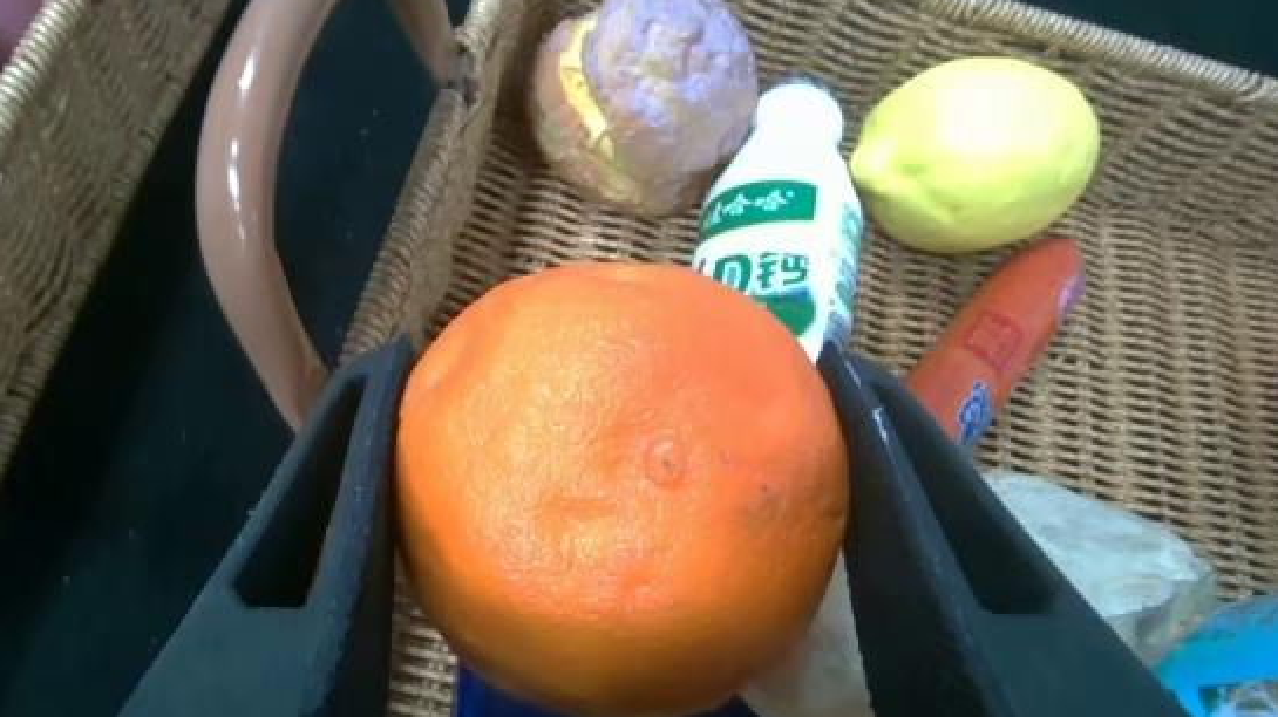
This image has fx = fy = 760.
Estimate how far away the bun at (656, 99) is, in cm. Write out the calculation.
Physical size ~ 7.1 cm
Endpoints: (561, 24), (729, 156)
Size in pixels = sqrt((729 - 561)**2 + (156 - 24)**2) = 214 px
Depth = focal length * physical size / size in pixels = 760 * 7.1 / 214 = 25.2 cm
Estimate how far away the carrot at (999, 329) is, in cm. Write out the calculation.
Physical size ~ 2.8 cm
Endpoints: (966, 304), (1035, 357)
Size in pixels = sqrt((1035 - 966)**2 + (357 - 304)**2) = 87 px
Depth = focal length * physical size / size in pixels = 760 * 2.8 / 87 = 24.5 cm
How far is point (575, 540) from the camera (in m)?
0.09
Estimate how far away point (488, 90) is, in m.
0.23
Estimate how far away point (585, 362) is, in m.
0.10
